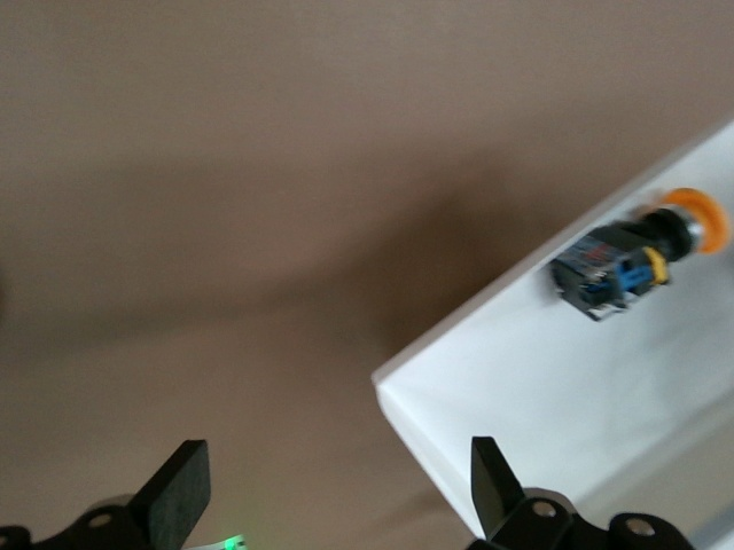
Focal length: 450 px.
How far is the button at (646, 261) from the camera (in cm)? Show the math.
Actual span ≈ 4.5 cm
Opposite edges: (621, 221), (661, 285)
Span in pixels = √((661 − 621)² + (285 − 221)²) = 75 px
Distance = focal length × actual span ÷ span in pixels = 450 × 4.5 ÷ 75 = 27.0 cm
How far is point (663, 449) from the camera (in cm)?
31.9
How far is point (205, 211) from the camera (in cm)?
39.3
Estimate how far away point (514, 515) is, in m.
0.104
